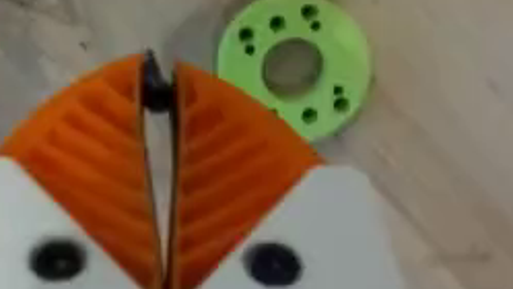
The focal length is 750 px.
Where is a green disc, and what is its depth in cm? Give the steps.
Position in the image: (293, 46)
Opposite edges: (237, 12), (361, 100)
Size in the image = sqrt((361 - 237)^2 + (100 - 12)^2) = 152 px
Physical size: about 8.9 cm
Depth = focal length * physical size / size in the image = 750 * 8.9 / 152 = 43.9 cm
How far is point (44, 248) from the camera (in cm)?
11.9
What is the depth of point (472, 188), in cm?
46.0
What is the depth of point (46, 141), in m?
0.147
